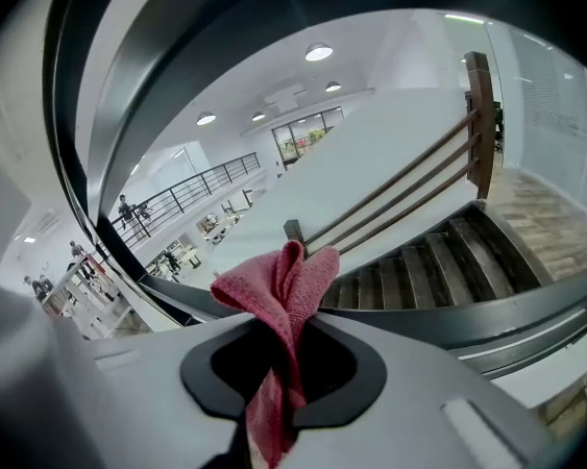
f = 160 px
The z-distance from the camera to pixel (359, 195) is one hundred thirty-eight centimetres.
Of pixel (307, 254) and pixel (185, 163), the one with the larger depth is pixel (185, 163).
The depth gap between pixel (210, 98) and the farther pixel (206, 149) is one hundred twenty-four centimetres.
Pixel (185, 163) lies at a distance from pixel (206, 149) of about one hundred twenty-two centimetres.
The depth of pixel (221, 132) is five hundred eight centimetres.
